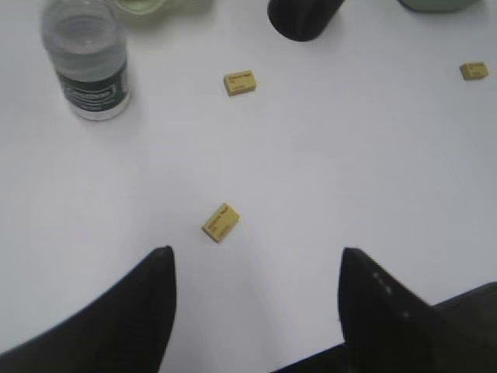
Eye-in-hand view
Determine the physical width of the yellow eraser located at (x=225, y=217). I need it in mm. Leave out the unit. 20
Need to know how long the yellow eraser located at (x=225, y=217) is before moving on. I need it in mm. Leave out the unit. 30
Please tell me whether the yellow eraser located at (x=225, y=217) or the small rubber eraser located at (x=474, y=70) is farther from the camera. small rubber eraser
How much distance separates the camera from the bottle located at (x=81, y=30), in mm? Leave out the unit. 260
